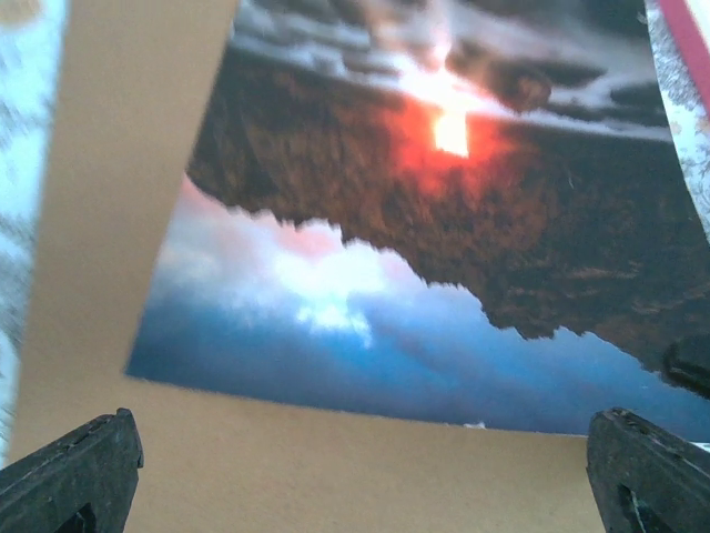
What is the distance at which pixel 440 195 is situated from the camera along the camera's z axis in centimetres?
29.3

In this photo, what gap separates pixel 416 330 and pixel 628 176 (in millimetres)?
193

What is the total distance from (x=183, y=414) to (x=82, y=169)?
0.462 feet

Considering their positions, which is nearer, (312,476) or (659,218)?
(312,476)

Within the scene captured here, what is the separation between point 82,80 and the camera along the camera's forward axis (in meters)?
0.269

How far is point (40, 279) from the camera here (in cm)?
23.4

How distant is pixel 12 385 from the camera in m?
0.219

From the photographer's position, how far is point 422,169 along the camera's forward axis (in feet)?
0.973

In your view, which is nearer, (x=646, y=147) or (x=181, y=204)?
(x=181, y=204)

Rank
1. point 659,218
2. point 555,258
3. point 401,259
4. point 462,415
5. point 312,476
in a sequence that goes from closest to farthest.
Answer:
point 312,476, point 462,415, point 401,259, point 555,258, point 659,218

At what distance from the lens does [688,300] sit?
0.308 m

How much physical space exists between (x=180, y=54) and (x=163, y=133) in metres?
0.055

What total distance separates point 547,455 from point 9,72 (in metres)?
0.364

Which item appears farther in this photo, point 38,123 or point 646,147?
point 646,147

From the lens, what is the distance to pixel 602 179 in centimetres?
32.2

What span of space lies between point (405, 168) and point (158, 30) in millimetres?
172

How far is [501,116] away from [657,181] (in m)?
0.120

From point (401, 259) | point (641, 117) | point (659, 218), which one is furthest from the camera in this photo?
point (641, 117)

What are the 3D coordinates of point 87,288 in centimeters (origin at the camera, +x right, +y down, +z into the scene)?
(-13.4, 1.1, 23.8)

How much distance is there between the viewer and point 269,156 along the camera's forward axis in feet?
0.914

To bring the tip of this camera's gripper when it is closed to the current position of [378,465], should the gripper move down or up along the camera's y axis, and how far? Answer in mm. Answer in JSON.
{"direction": "down", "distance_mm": 65}

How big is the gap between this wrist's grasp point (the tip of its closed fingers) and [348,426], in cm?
15.3

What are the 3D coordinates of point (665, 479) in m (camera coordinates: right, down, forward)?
(0.046, 0.032, 0.071)

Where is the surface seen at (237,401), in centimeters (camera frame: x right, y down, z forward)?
(-5.8, 6.6, 23.5)

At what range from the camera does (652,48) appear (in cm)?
37.7

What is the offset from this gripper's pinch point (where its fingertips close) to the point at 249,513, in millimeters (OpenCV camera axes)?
(-50, 80, 126)

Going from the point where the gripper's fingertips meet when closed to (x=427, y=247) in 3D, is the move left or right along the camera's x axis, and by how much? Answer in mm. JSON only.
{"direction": "right", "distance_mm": 41}
